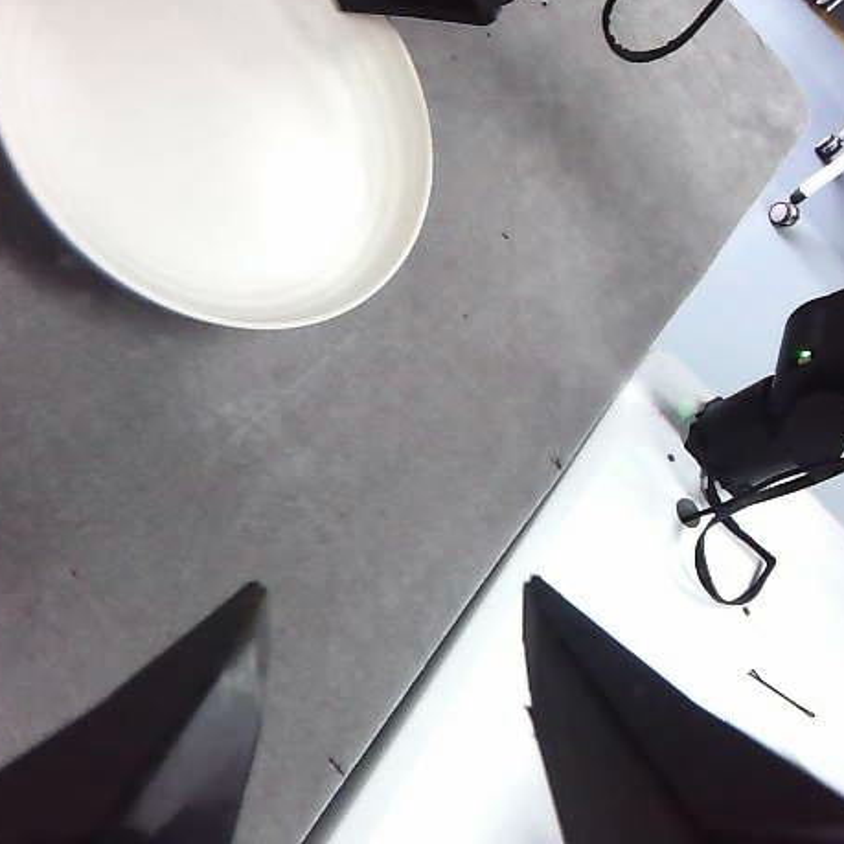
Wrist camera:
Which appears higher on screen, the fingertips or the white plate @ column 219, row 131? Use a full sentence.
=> In the picture, the white plate @ column 219, row 131 appears higher than the fingertips.
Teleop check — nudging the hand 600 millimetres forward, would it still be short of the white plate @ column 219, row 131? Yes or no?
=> no
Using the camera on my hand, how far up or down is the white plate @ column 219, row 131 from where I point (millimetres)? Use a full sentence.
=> The vertical component of the white plate @ column 219, row 131's offset from the gripper axis, in the wrist image, is 50 millimetres up.
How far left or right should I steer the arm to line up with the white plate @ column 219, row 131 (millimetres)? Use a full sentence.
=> Measured left/right from the fingertips, the white plate @ column 219, row 131 sits 100 millimetres left.
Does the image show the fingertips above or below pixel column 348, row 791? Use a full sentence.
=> In the image, the fingertips are above pixel column 348, row 791.
